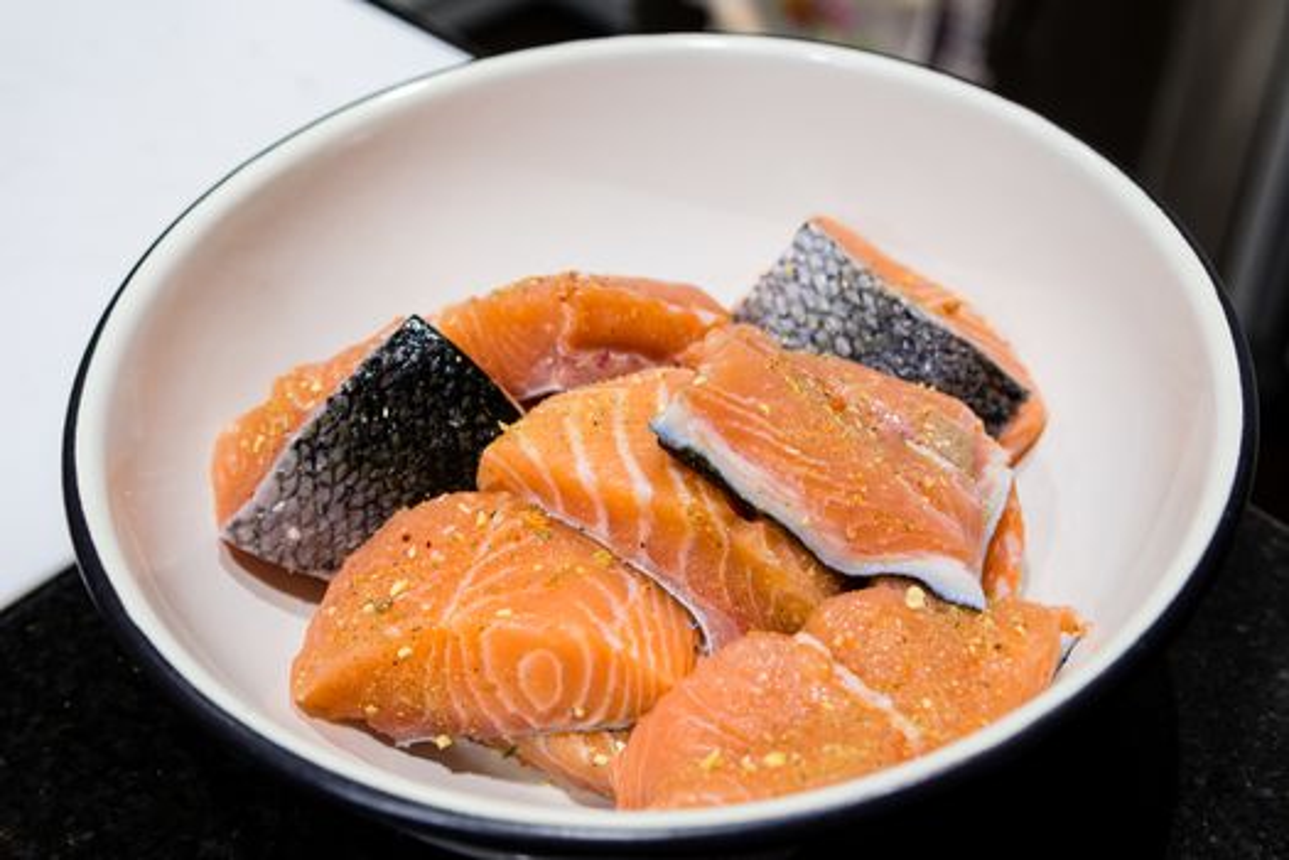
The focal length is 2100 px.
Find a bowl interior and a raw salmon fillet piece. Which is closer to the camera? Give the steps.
Bowl interior: at (654, 215), depth ≈ 56.0 cm
Raw salmon fillet piece: at (836, 699), depth ≈ 40.5 cm
Compare the depths: 40.5 < 56.0
Closer to the camera: raw salmon fillet piece
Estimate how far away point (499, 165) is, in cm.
55.6
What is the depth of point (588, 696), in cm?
42.6
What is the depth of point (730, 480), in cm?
44.3
